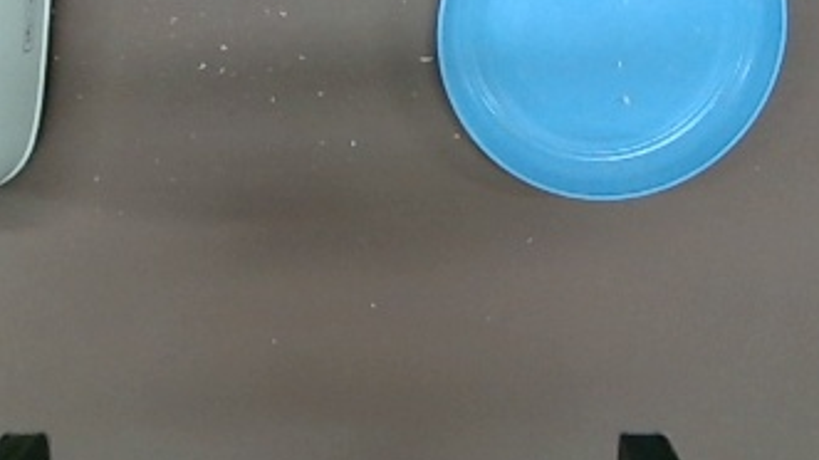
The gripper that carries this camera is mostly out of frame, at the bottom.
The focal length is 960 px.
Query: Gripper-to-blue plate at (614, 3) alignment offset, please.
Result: 135 mm right; 77 mm up
